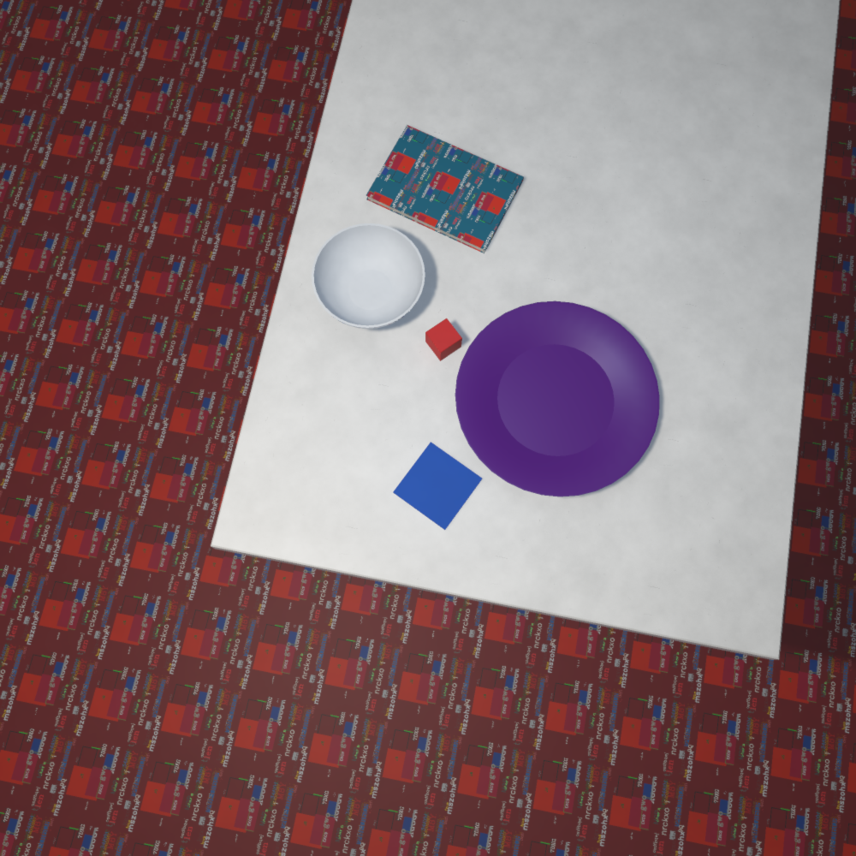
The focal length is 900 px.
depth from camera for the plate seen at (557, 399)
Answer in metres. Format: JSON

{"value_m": 1.20}

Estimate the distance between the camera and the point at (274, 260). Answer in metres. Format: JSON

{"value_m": 2.14}

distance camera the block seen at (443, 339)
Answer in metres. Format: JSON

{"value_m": 1.19}

